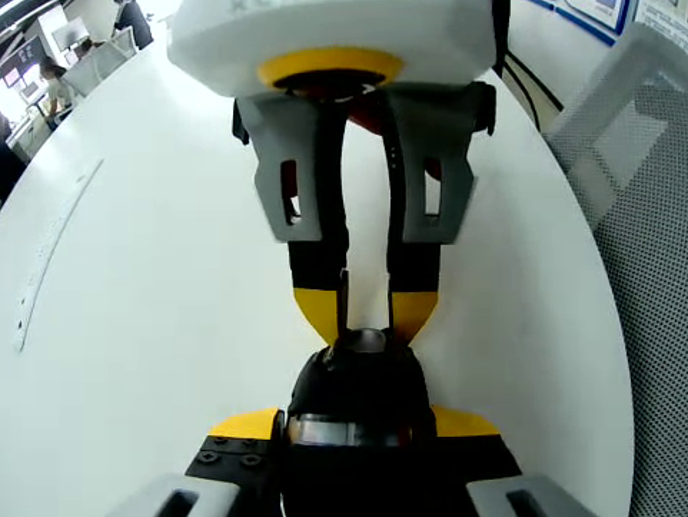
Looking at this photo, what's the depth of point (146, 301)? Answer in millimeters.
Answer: Approximately 191 mm.
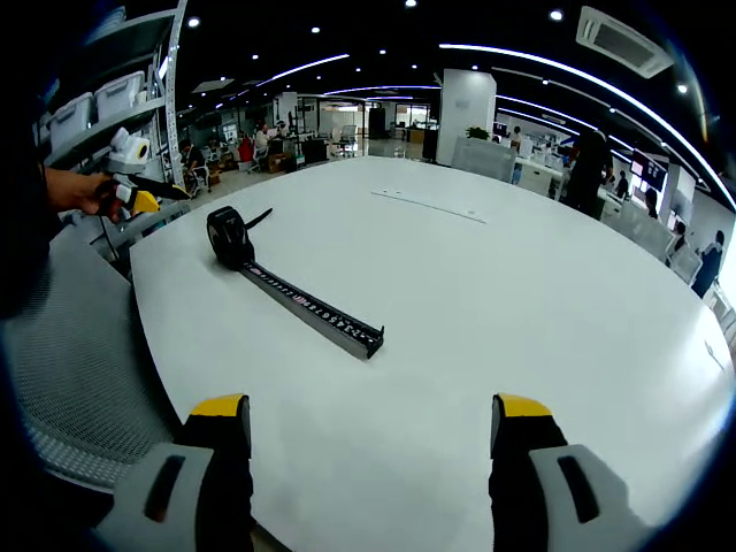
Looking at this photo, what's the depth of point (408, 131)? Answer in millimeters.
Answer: Approximately 5183 mm.
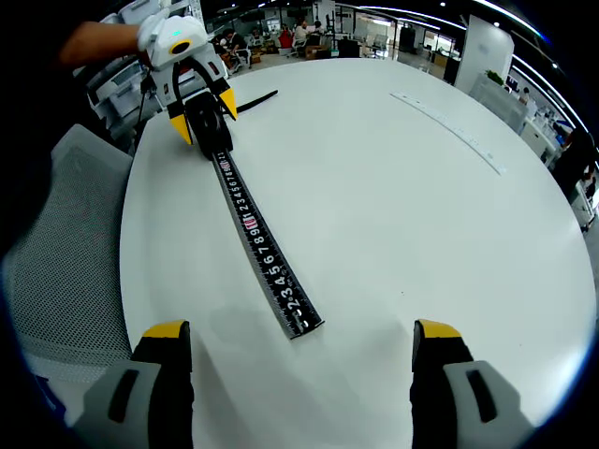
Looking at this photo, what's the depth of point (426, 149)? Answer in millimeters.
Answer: Approximately 233 mm.
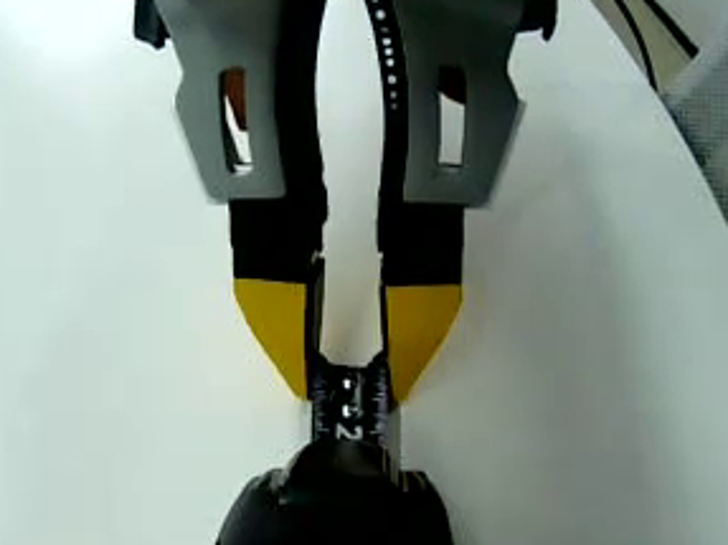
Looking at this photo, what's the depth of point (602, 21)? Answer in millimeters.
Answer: Approximately 331 mm.
